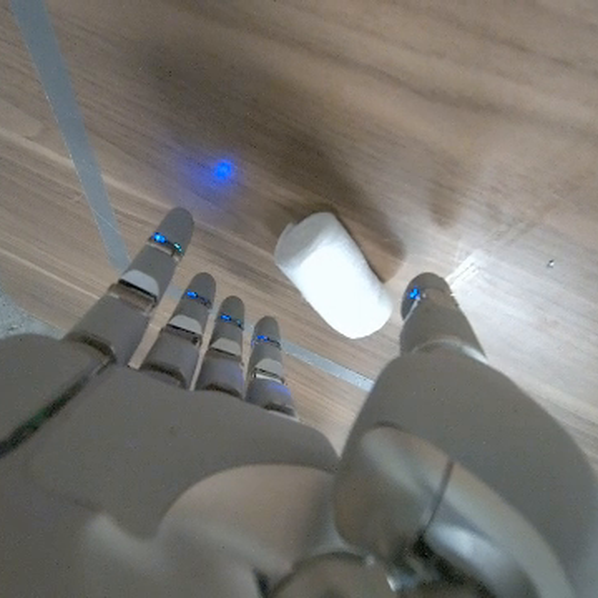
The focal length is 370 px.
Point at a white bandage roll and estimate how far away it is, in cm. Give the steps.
Position in the image: (334, 276)
Edges: (293, 223), (377, 330)
Size in the image = √((377 - 293)² + (330 - 223)²) = 136 px
Real size ≈ 6.1 cm
Distance = focal length · real size / size in the image = 370 · 6.1 / 136 = 16.6 cm
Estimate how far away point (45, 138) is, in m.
0.211
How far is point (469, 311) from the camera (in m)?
0.181
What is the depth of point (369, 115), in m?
0.130
